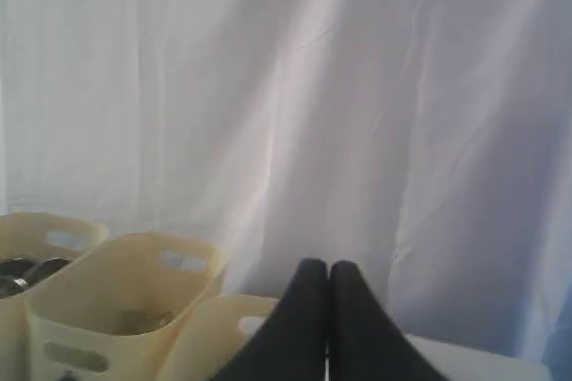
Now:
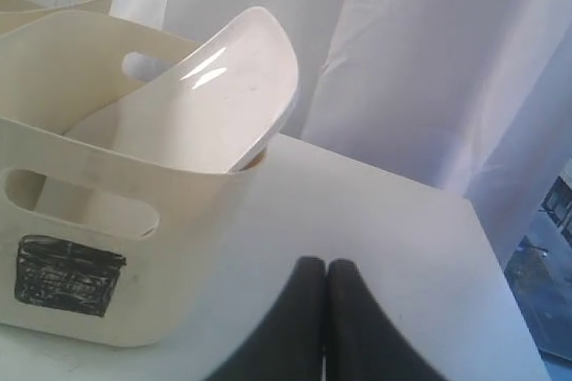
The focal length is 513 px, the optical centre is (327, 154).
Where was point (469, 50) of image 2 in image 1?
[516, 228]
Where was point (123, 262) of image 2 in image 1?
out of view
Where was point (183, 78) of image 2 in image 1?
hidden
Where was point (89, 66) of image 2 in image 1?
[219, 327]
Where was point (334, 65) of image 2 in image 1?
[402, 254]
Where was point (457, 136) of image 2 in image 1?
[524, 300]
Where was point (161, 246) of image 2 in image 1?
out of view
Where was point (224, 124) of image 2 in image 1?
out of view
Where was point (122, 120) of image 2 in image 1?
hidden
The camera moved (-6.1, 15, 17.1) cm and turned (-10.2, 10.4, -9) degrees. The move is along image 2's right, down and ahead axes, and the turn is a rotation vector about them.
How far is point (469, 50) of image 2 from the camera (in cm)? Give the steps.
Match in image 1: (516, 228)
Lens distortion: small
With the camera's turn undone = (516, 228) rotated by (10.2, -10.4, 9) degrees = (408, 155)
Shift in y = 155 - 50 = 105 px
Pixels from centre = 155 - 154 = 1 px
Depth = (focal length * move down - pixels from centre * move ahead) / shift = (513 * 15 - 1 * 17.1) / 105 = (7695 - 17.1) / 105 = 7677.9 / 105 = 73.1 cm
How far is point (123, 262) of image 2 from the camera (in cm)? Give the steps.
Match in image 1: out of view, so can't triangulate
Estimated depth ≈ 29.4 cm
